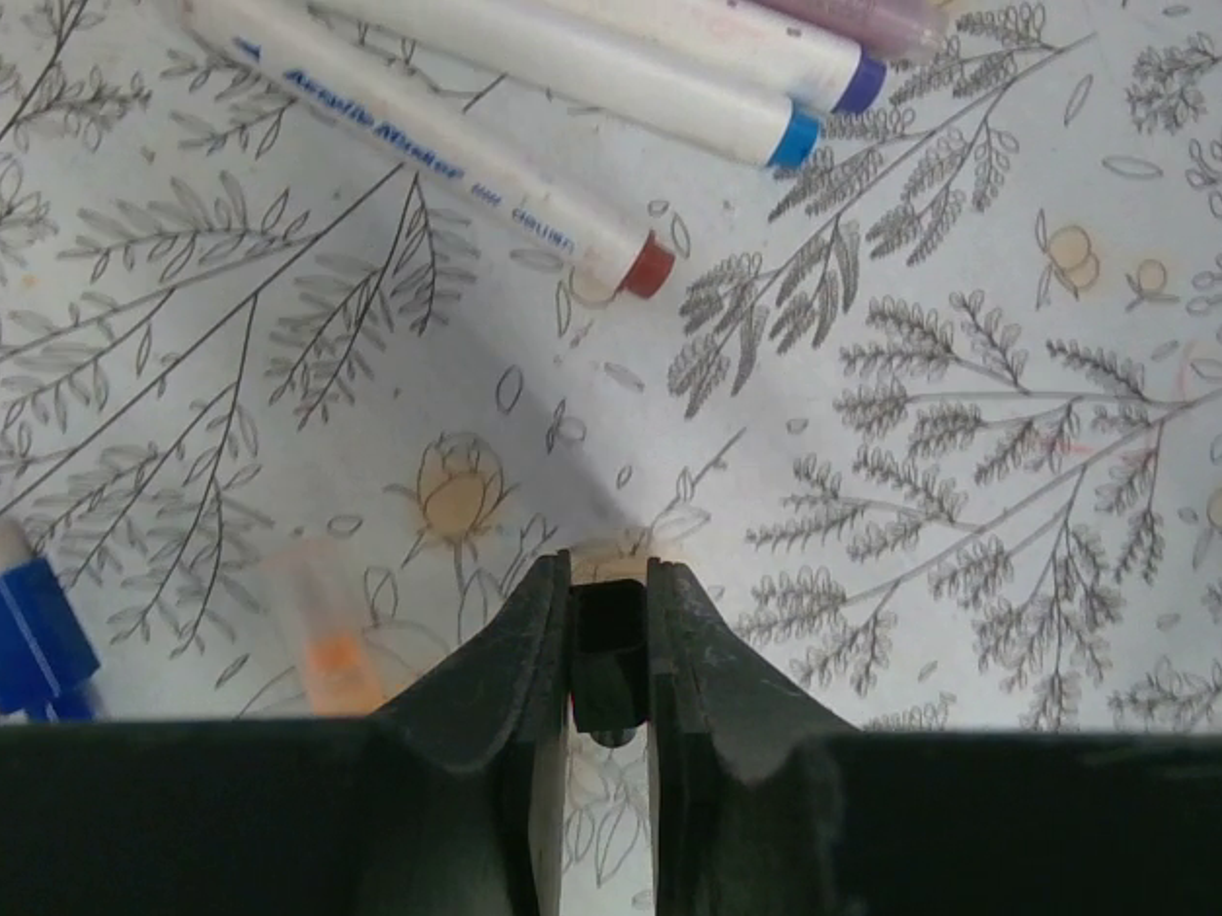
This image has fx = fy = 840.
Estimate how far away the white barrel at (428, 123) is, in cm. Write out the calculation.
Physical span: about 1.2 cm
Endpoints: (405, 162), (442, 102)
Span in pixels = sqrt((442 - 405)^2 + (162 - 102)^2) = 70 px
Distance from the camera = focal length * physical span / span in pixels = 840 * 1.2 / 70 = 14.4 cm
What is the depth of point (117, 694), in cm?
15.3
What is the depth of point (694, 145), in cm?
15.7
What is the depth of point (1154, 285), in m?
0.18
